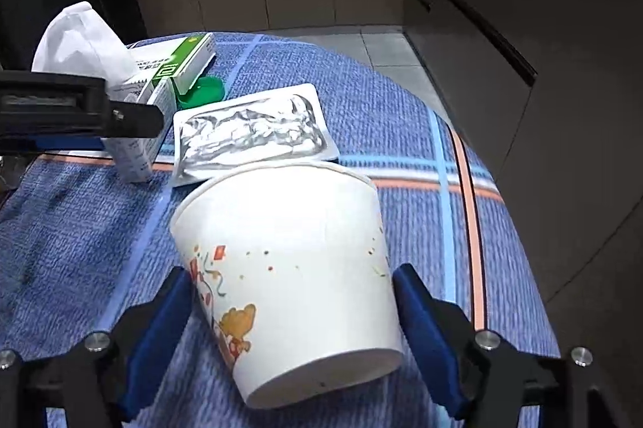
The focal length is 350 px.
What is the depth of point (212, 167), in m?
0.195
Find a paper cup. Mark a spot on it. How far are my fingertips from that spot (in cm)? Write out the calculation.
Where the fingertips would meet: pixel (298, 276), depth: about 12.9 cm
Paper cup: pixel (281, 247), depth: about 10.1 cm
Ahead = object depth - fingertip depth = 10.1 - 12.9 = -2.8 cm
Right of the fingertips: about -0.5 cm
Down from the fingertips: about -1.7 cm
Total distance = sqrt(ahead^2 + right^2 + down^2) = sqrt((-2.8)^2 + (-0.5)^2 + (-1.7)^2) = 3.3 cm
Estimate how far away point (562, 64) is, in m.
0.452
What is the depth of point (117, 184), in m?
0.208
